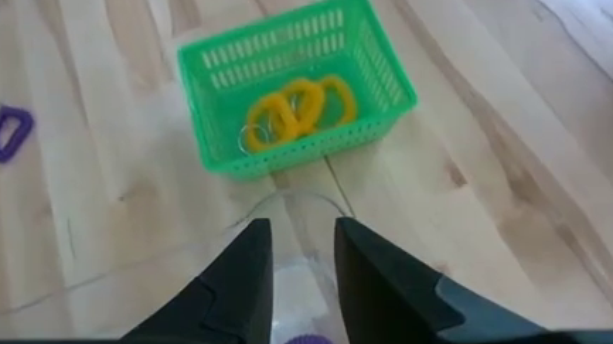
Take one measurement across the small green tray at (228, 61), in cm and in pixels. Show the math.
Physical size ≈ 11.4 cm
Edges: (274, 16), (318, 157)
Size in the image = √((318 - 274)² + (157 - 16)²) = 148 px
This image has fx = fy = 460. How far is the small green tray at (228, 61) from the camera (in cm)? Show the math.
Depth = focal length × physical size / size in the image = 460 × 11.4 / 148 = 35.4 cm
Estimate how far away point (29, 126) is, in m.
0.41
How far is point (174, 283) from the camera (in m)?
0.34
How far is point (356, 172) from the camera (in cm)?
35.6
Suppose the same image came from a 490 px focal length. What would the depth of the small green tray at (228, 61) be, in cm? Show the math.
Depth = focal length × physical size / size in the image = 490 × 11.4 / 148 = 37.7 cm
